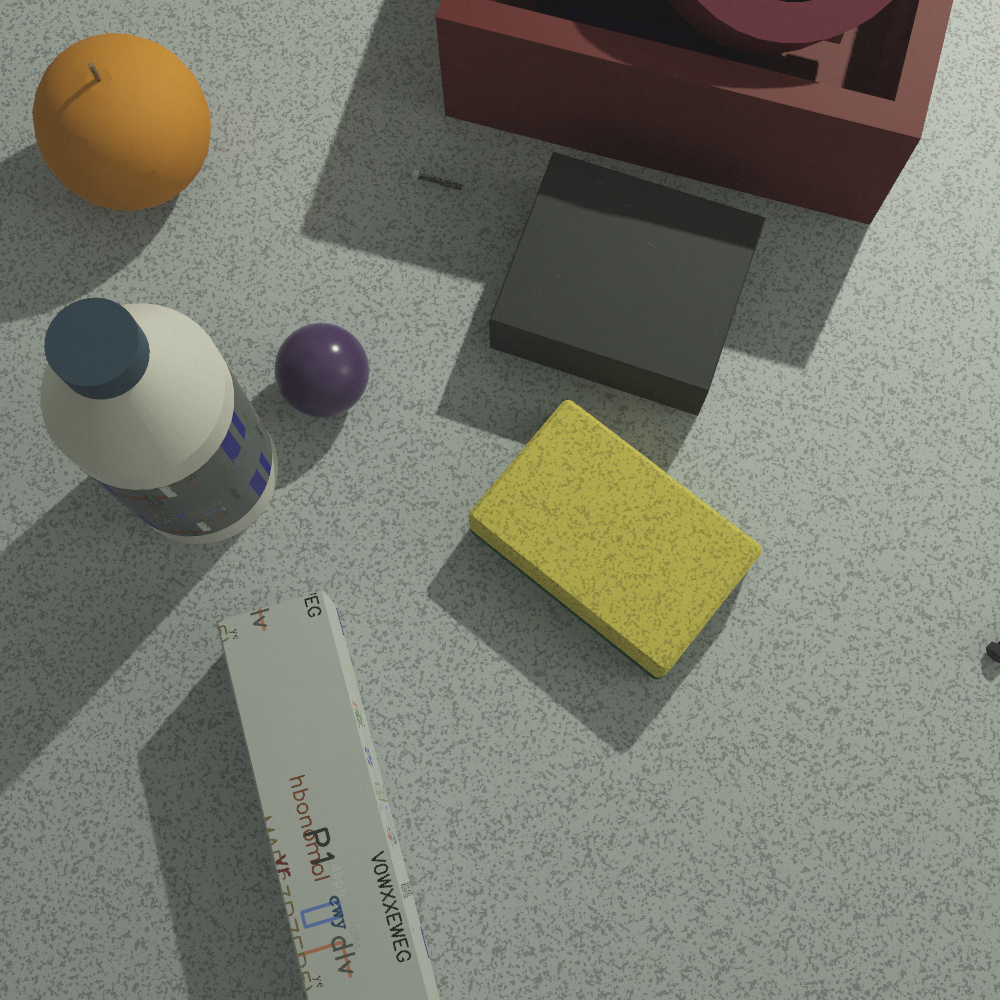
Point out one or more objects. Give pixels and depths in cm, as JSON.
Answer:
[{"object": "bolt", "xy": [436, 180], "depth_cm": 58.5}, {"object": "sponge", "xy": [613, 538], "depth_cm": 52.0}]

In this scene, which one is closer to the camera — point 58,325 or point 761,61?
point 58,325

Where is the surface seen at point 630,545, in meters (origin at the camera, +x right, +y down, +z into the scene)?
(0.053, 0.018, 0.520)

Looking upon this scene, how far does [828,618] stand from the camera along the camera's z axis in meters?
0.538

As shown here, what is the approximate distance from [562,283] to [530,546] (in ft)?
0.368

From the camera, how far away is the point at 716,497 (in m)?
0.551

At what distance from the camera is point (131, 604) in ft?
1.778

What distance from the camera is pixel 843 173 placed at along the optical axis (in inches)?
21.58

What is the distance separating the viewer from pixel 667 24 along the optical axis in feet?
1.841

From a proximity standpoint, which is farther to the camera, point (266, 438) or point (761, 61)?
point (761, 61)

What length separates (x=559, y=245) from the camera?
0.545m

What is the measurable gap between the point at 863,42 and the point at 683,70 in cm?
13.4

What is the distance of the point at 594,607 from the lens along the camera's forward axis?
514 millimetres

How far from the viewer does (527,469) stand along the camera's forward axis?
0.528 m

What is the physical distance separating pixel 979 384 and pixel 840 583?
0.361ft

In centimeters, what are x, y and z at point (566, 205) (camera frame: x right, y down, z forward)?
(2.8, -12.5, 55.0)

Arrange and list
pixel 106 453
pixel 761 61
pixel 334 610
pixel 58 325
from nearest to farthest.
pixel 58 325 < pixel 106 453 < pixel 334 610 < pixel 761 61

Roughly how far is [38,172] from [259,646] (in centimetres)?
25.7
